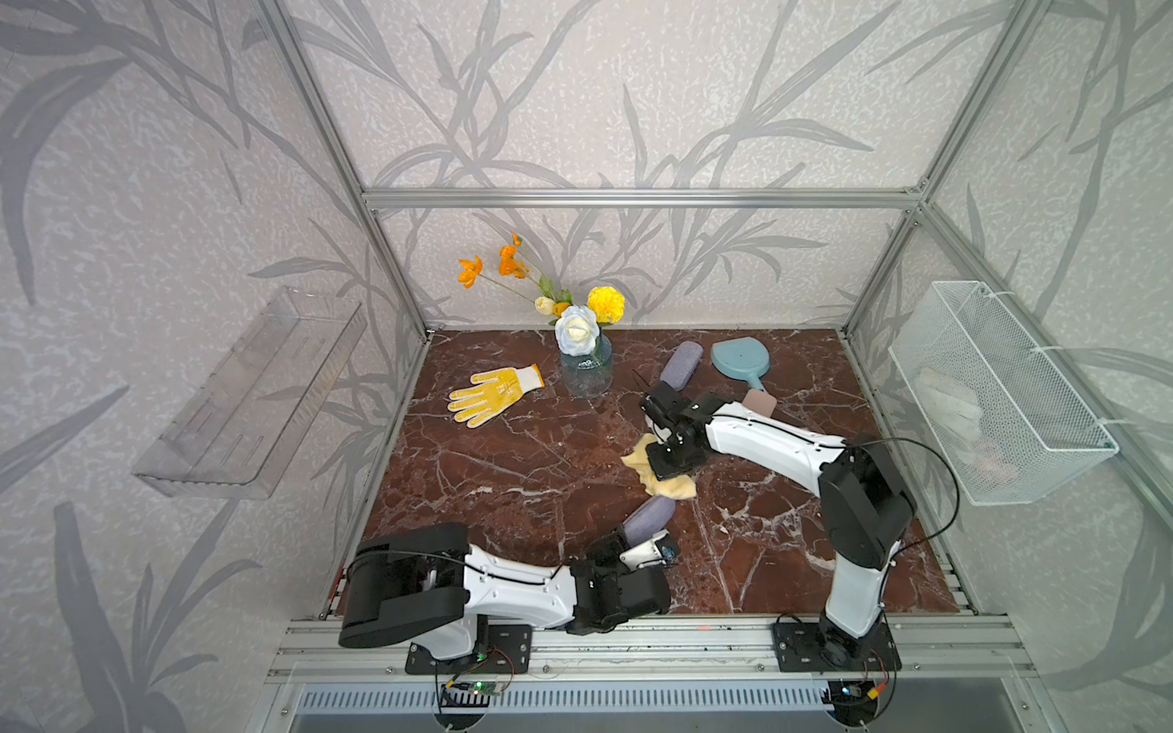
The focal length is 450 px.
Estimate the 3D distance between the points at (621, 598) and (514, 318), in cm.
83.2
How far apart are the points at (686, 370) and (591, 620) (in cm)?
64.5
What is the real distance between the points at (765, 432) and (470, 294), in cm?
88.6
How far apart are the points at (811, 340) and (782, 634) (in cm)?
73.3
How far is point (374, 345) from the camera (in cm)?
105.7
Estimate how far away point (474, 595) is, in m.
0.453
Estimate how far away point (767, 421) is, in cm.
59.5
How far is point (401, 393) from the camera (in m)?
1.162
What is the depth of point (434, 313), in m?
1.233
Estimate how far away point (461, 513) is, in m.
0.906
